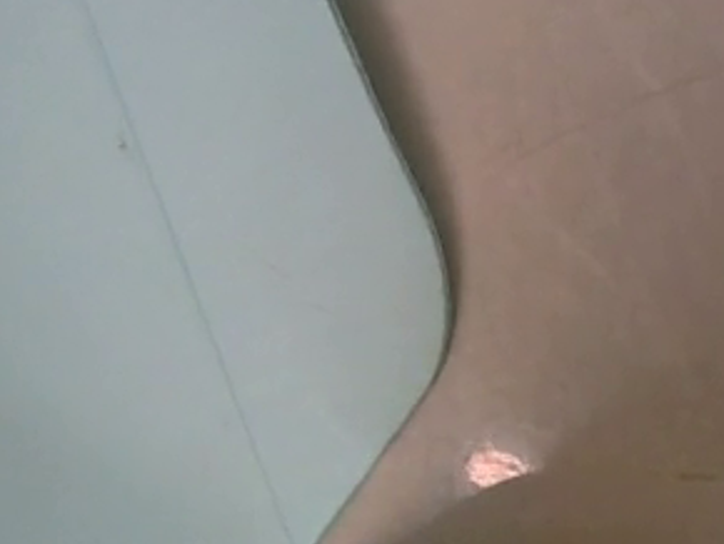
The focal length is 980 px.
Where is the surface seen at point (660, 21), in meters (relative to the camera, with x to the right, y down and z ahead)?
(0.025, -0.021, 0.082)

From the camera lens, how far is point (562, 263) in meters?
0.091

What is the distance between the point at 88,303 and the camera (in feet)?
0.458

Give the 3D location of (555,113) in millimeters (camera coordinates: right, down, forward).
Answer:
(18, -15, 89)

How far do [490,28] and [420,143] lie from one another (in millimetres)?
14

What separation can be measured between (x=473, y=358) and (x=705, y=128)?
3.3 cm

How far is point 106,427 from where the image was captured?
0.141 m

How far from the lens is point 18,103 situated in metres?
0.144

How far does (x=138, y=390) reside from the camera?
0.135 metres

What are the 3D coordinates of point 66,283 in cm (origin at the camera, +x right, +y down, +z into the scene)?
(-4.3, 0.2, 14.2)

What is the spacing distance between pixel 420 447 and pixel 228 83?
4.8 cm

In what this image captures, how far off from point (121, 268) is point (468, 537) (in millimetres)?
61

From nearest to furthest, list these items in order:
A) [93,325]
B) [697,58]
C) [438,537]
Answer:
[697,58]
[438,537]
[93,325]

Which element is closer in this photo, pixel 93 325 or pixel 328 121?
pixel 328 121

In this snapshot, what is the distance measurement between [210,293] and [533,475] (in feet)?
0.157

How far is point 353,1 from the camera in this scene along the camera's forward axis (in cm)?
10.3

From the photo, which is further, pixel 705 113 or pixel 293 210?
pixel 293 210

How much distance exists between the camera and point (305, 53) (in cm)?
10.7

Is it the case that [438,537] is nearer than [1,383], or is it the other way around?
[438,537]

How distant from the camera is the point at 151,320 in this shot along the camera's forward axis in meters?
0.132

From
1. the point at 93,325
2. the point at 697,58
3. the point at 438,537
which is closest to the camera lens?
the point at 697,58

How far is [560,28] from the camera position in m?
0.088

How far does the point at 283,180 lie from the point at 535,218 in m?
0.033
